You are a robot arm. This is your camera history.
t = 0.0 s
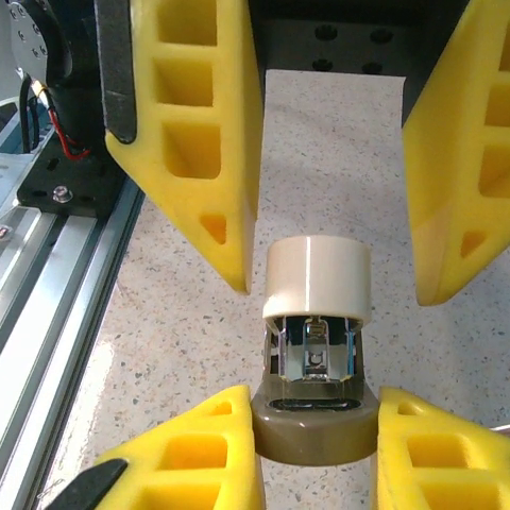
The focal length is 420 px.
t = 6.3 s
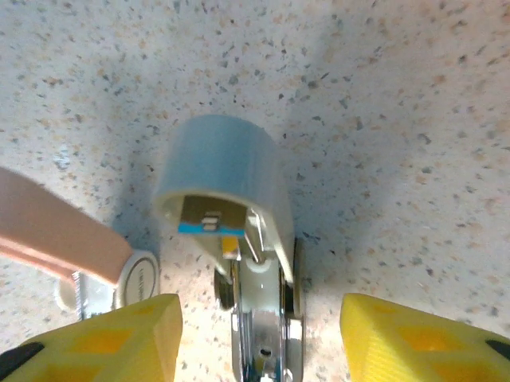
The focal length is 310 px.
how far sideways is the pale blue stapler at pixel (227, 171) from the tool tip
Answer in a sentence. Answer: The lateral move that lines the hand up with the pale blue stapler at pixel (227, 171) is 0.2 inches to the left.
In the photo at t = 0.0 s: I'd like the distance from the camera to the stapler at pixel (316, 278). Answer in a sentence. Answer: Judging by eye, the stapler at pixel (316, 278) is 3.0 inches from the camera.
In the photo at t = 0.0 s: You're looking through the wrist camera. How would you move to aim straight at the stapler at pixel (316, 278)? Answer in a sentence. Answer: For a straight-on approach to the stapler at pixel (316, 278), shift the end effector 0.0 inches to the left and 1.4 inches up.
